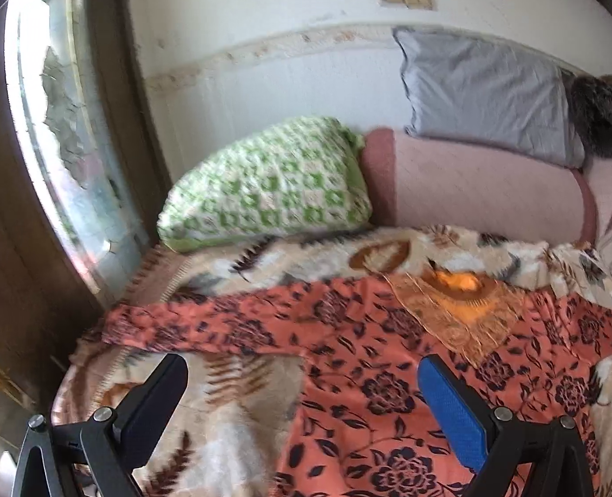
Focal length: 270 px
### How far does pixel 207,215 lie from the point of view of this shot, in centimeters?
58.7

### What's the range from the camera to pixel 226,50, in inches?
31.3

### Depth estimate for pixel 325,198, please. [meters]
0.576

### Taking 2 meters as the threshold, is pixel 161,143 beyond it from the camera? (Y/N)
N.

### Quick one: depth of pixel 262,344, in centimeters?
39.2

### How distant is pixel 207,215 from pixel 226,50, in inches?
28.3

